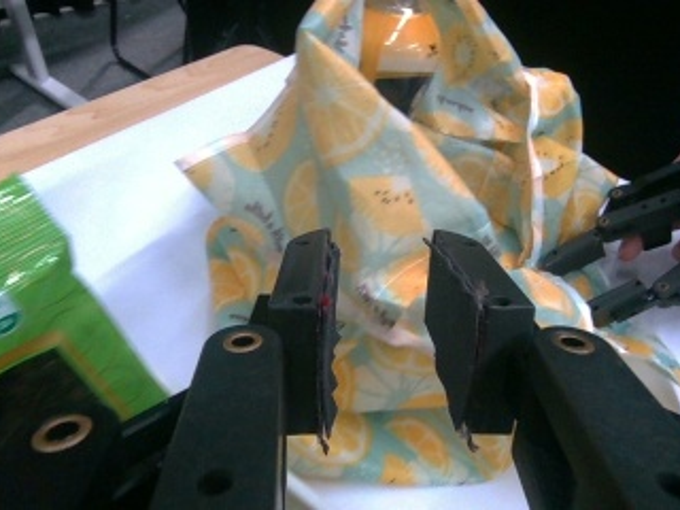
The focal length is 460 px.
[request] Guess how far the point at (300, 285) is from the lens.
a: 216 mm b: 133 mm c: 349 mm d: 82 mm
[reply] d
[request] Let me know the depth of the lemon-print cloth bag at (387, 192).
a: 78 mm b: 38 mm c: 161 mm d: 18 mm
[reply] c
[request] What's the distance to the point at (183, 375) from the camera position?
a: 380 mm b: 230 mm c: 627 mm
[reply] b
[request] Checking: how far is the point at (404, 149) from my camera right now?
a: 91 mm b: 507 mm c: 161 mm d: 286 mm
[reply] c
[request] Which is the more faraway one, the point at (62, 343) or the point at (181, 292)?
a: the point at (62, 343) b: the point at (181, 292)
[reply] b
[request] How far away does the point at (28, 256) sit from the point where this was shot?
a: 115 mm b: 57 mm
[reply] a
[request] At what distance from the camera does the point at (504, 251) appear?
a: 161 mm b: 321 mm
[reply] b
